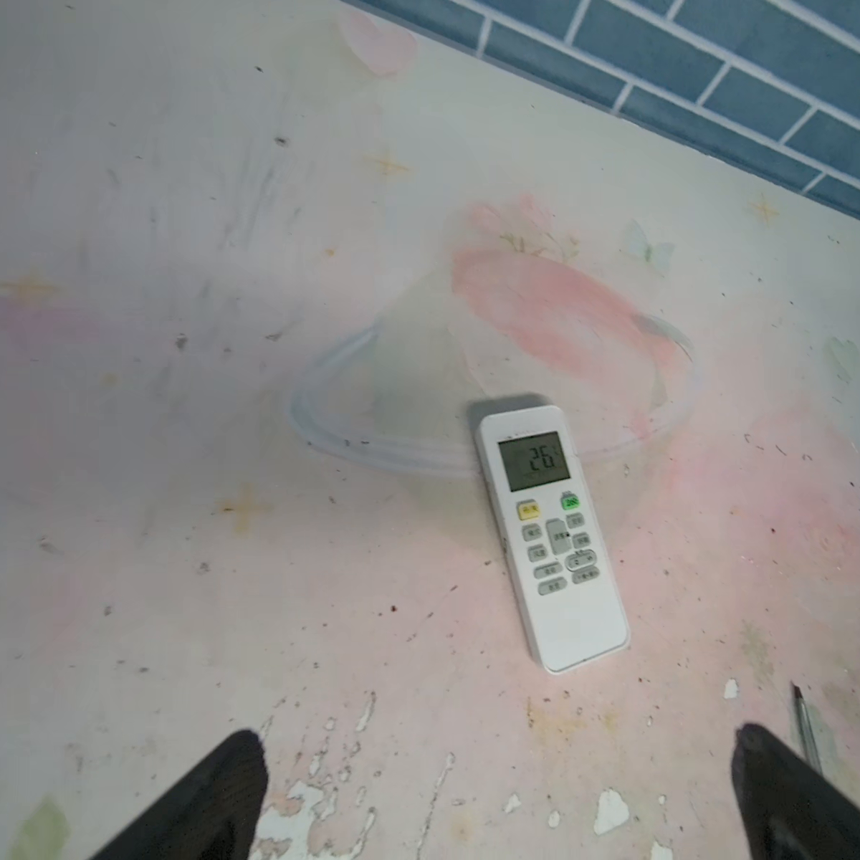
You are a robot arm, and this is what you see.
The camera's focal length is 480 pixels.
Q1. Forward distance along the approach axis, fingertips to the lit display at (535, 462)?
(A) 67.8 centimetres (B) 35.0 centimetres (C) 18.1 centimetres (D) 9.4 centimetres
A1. C

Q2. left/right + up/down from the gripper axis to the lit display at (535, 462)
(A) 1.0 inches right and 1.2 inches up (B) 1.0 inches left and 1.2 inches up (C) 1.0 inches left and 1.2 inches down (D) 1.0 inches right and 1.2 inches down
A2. D

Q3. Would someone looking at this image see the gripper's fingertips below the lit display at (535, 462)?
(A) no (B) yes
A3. B

